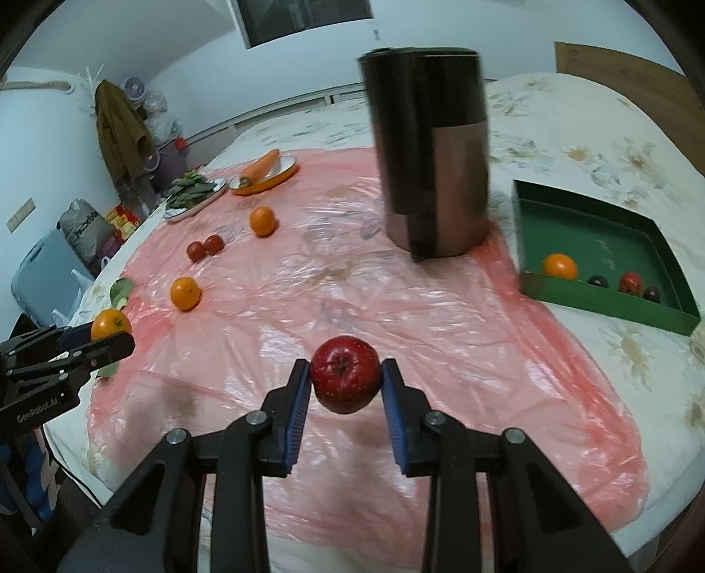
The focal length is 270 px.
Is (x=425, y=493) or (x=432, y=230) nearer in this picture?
(x=425, y=493)

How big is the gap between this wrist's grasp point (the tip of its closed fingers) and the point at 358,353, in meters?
0.03

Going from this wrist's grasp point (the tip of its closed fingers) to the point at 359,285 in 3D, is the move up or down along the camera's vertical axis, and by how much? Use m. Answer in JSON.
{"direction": "up", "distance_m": 0.046}

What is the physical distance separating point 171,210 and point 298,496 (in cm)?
72.7

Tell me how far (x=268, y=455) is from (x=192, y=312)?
0.30 meters

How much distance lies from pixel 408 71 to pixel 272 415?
21.6 centimetres

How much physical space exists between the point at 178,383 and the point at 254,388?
9.0 centimetres

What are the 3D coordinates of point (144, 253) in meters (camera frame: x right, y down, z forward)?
(-0.431, -0.090, 0.462)

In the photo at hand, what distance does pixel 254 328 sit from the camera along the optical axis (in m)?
0.26

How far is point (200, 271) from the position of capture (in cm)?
37.2

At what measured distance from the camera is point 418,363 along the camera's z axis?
0.19 metres

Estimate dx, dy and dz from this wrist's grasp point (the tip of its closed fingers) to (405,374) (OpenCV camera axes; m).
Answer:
(0.042, 0.020, 0.057)

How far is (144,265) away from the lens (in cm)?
42.6

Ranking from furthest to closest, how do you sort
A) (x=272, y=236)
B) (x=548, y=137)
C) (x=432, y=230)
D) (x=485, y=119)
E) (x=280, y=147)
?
(x=280, y=147), (x=548, y=137), (x=272, y=236), (x=432, y=230), (x=485, y=119)

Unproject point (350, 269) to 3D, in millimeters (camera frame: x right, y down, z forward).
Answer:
(6, -29, 299)

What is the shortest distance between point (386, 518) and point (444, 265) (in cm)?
25.1

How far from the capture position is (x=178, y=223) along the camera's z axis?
53.8cm

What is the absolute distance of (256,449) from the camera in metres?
0.07

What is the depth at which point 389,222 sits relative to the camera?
33.3 cm

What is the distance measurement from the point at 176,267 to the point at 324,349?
402mm

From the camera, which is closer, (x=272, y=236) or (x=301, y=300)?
(x=301, y=300)

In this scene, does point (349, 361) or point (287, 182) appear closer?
point (349, 361)

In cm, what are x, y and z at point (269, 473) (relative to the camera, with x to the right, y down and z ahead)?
(-2.1, 4.9, 6.1)

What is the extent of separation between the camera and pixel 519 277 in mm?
237

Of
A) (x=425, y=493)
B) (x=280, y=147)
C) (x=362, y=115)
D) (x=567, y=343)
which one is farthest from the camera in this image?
(x=362, y=115)

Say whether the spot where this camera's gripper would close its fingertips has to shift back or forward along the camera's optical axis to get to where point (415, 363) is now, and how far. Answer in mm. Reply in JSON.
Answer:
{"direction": "forward", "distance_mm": 63}

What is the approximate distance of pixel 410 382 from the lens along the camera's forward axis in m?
0.18
